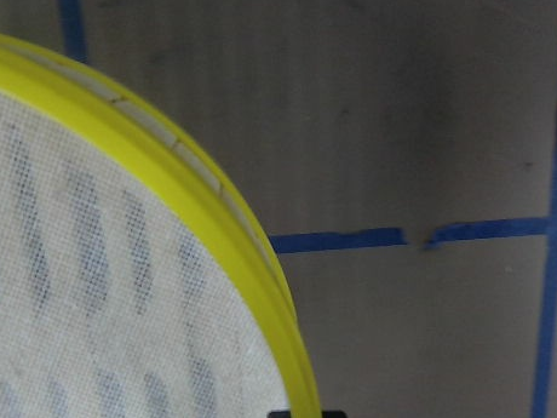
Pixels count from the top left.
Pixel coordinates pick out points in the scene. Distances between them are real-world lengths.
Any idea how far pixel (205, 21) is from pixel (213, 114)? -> approximately 0.042 m
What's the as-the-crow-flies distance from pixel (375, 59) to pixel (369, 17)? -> approximately 0.019 m
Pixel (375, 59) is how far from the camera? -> approximately 0.271 m
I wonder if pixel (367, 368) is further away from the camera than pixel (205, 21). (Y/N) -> Y
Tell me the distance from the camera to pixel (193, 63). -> approximately 0.263 m
